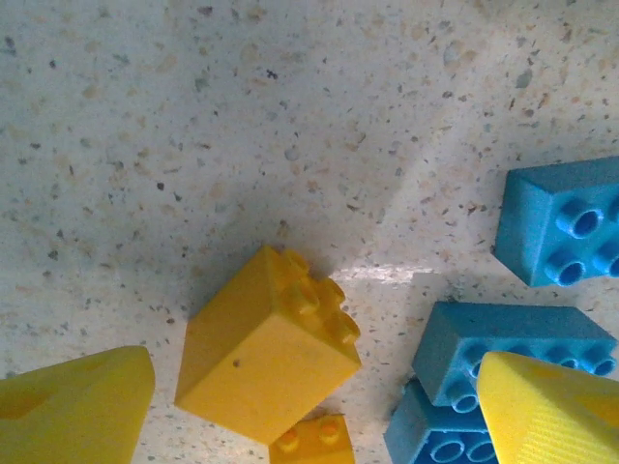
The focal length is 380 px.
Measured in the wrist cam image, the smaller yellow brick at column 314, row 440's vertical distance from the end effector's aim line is 0.063 m down.
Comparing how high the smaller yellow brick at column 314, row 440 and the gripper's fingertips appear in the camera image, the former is lower.
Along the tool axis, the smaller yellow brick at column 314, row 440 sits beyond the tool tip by 0.024 m.
